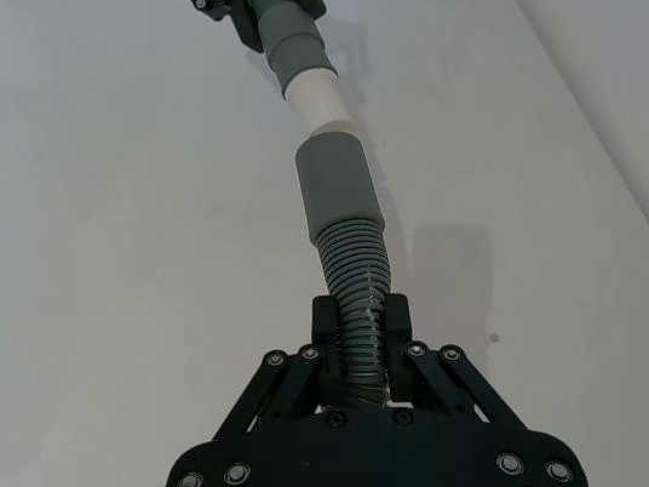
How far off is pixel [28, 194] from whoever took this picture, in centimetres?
31.3 cm.
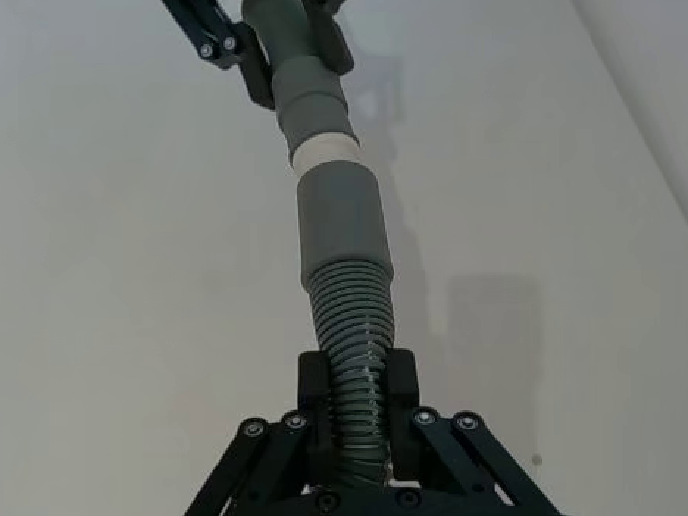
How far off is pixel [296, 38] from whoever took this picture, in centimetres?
23.1 cm.
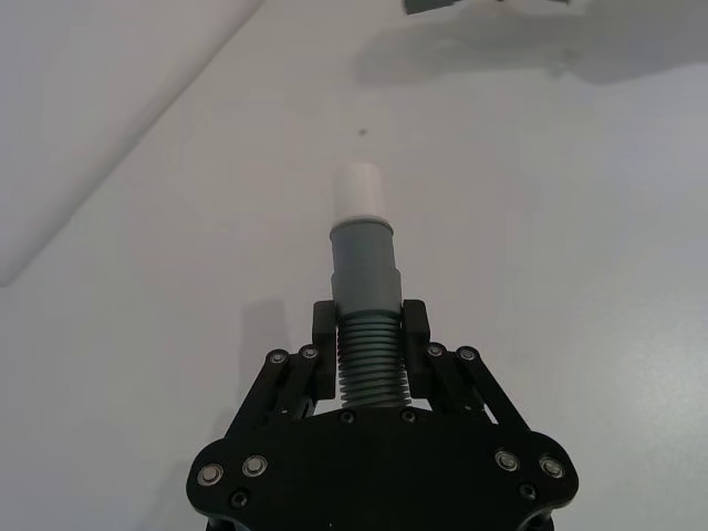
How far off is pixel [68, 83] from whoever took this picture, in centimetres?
28.8 cm.
